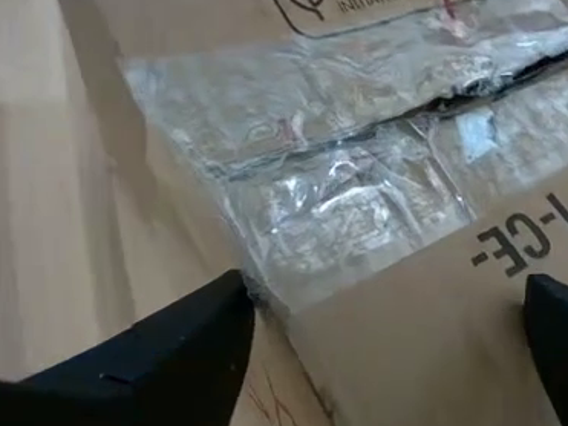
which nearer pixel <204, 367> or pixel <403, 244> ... pixel <204, 367>
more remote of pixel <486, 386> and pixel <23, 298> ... pixel <23, 298>
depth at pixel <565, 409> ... 8.3cm
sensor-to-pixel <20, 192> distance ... 22.3cm
